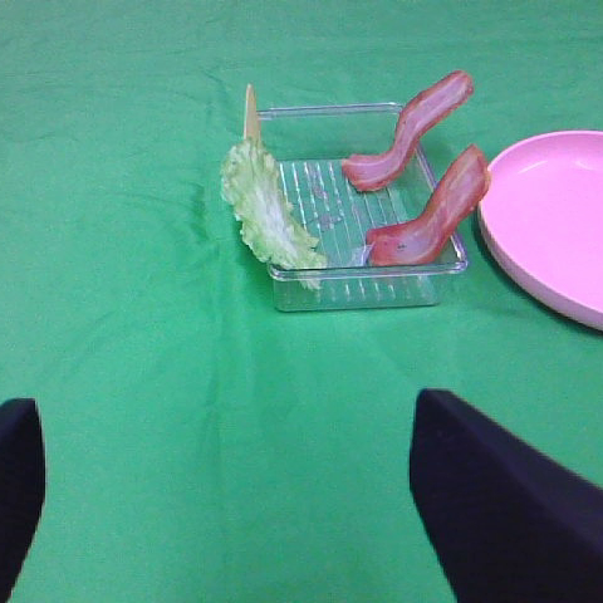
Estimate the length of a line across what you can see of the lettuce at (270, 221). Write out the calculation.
True size ≈ 9.4 cm
Edges: (231, 149), (295, 267)
Size in pixels = sqrt((295 - 231)^2 + (267 - 149)^2) = 134 px
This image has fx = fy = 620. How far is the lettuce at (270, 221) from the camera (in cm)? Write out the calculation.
Depth = focal length * true size / size in pixels = 620 * 9.4 / 134 = 43.5 cm
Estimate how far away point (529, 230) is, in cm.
49.2
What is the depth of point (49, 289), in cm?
46.8
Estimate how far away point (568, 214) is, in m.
0.505
